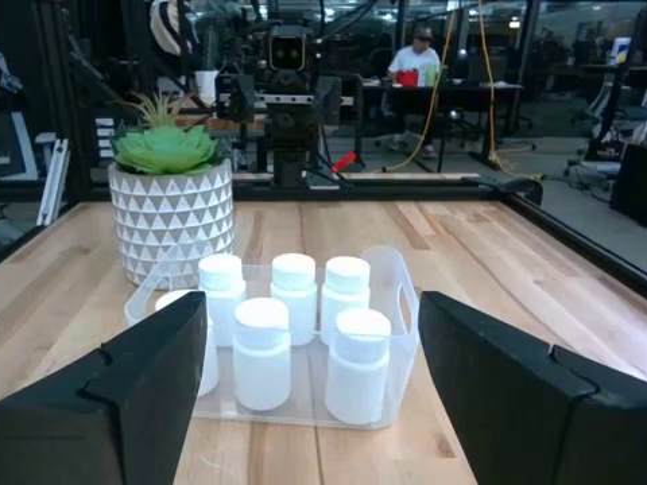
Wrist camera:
Ranking pixel 481,253 and pixel 630,225 by depth, the farther comes out as pixel 630,225.
Pixel 611,120 appears at a camera distance of 3.70m.
Seen from the camera, pixel 601,185 lies at a depth of 3.68m.
Pixel 59,318 sits 0.40m from the camera.
